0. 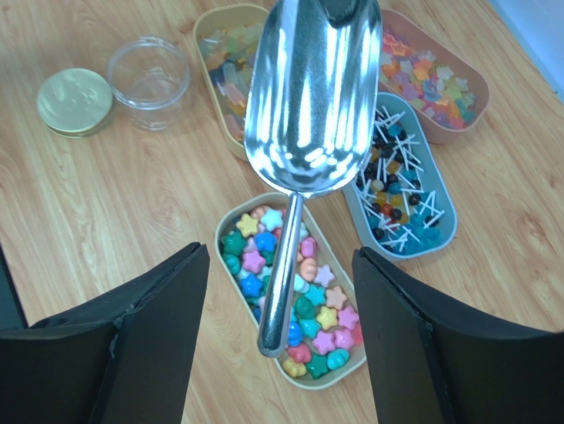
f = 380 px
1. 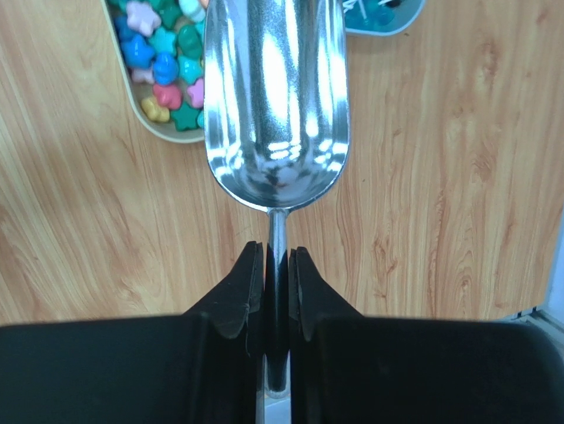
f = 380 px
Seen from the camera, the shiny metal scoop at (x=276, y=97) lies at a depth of 11.0 cm.
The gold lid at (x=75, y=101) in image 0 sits 42.6 cm from the camera.
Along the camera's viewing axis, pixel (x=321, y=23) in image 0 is 17.3 cm out.
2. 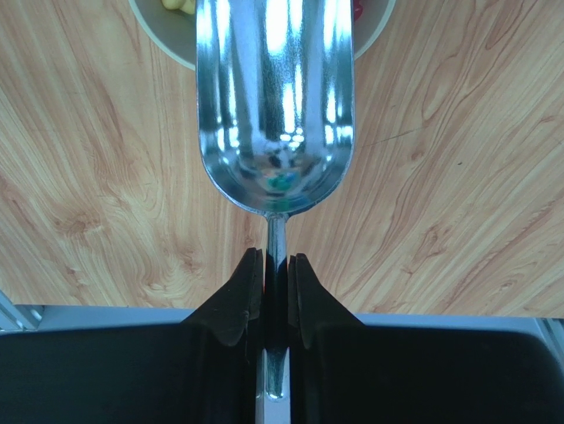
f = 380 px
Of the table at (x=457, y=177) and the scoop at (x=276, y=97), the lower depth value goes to the scoop.
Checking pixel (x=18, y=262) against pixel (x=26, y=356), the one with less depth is pixel (x=26, y=356).
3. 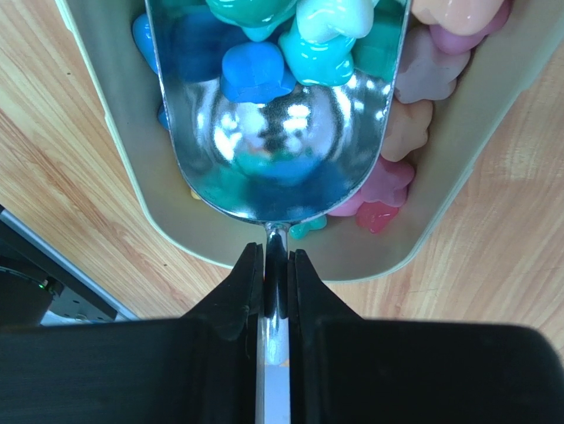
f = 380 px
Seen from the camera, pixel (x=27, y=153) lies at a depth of 19.8 cm.
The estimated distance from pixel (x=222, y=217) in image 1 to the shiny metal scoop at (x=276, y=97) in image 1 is 26.5 cm.
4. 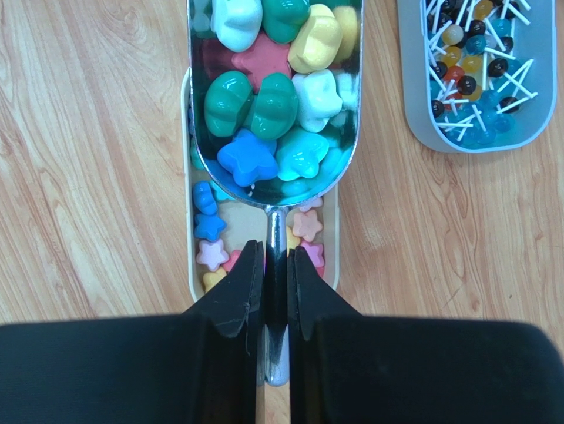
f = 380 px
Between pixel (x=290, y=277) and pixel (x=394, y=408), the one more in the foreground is pixel (x=394, y=408).
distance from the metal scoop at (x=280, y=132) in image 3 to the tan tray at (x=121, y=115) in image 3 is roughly 4.7 cm
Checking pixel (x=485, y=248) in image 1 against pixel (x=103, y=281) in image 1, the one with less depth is pixel (x=103, y=281) in image 1.
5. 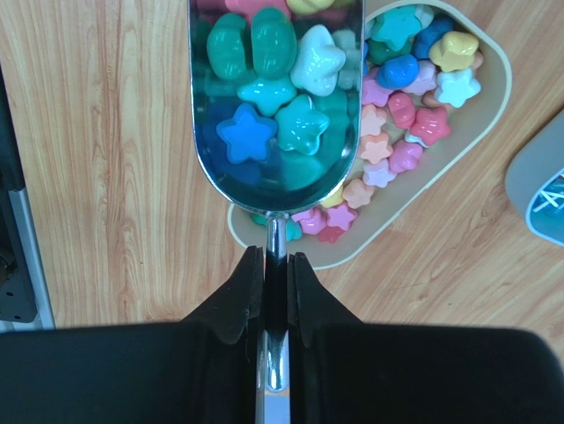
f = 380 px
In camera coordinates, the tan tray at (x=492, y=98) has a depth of 21.0 cm.
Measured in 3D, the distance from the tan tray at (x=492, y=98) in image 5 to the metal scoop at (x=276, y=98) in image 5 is 15.3 cm.
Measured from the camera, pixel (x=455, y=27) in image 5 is 19.5 cm away.
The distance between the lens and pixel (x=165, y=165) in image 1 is 33.3 cm.
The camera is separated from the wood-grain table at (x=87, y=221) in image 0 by 40.3 cm.
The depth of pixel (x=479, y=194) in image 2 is 30.4 cm.
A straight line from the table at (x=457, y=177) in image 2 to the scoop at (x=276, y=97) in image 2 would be 21.9 cm long.
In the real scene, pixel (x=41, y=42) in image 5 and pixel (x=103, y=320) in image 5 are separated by 29.0 cm, point to point.
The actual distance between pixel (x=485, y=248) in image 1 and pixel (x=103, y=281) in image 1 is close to 45.6 cm.
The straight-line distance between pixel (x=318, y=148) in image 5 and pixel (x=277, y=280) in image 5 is 4.5 cm.
